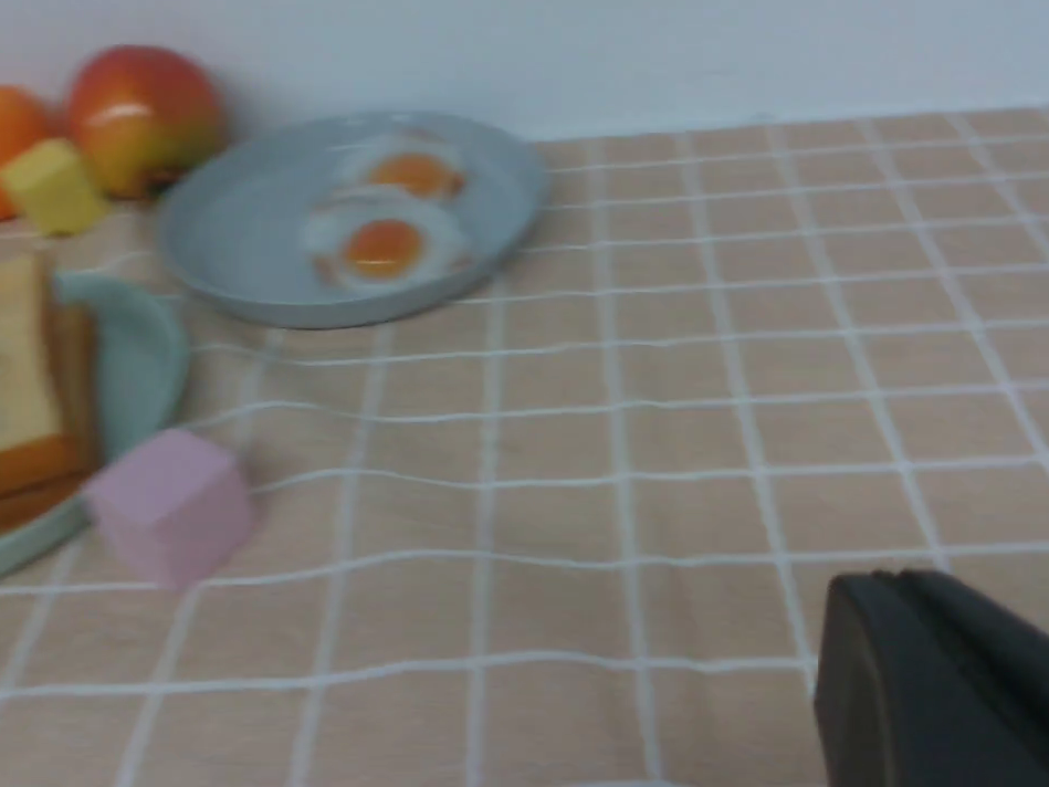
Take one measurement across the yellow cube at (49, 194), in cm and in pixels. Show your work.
Actual size ≈ 3.8 cm
Edge pixels: (22, 213), (86, 169)
Size in the image = √((86 - 22)² + (213 - 169)²) = 78 px
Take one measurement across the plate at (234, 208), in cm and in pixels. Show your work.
Actual size ≈ 18.4 cm
Edge pixels: (158, 243), (544, 199)
Size in the image = √((544 - 158)² + (243 - 199)²) = 388 px
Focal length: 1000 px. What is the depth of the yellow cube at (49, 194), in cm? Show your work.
Depth = focal length · actual size / size in the image = 1000 · 3.8 / 78 = 48.7 cm
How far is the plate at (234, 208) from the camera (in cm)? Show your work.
Depth = focal length · actual size / size in the image = 1000 · 18.4 / 388 = 47.4 cm
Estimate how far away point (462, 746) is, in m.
0.28
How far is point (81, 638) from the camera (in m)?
0.32
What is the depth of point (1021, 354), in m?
0.38
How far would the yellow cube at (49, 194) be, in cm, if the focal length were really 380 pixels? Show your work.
Depth = focal length · actual size / size in the image = 380 · 3.8 / 78 = 18.5 cm
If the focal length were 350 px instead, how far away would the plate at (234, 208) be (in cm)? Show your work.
Depth = focal length · actual size / size in the image = 350 · 18.4 / 388 = 16.6 cm
